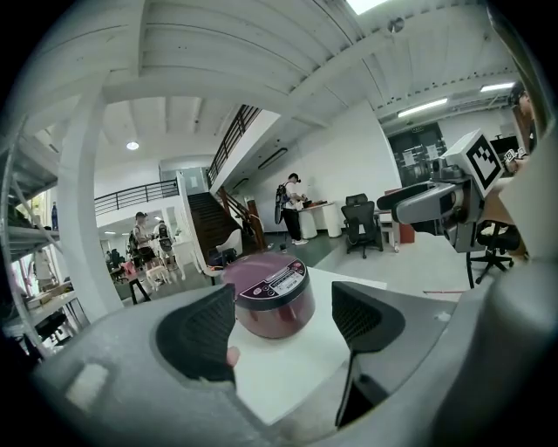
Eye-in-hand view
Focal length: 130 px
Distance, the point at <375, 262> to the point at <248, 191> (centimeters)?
465.3cm
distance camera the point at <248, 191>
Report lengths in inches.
198.8in
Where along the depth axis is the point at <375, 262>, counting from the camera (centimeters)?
173.6cm
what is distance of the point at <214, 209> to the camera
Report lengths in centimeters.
447.0cm
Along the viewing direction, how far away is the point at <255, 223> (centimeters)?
327.3cm
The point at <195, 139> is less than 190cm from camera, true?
no
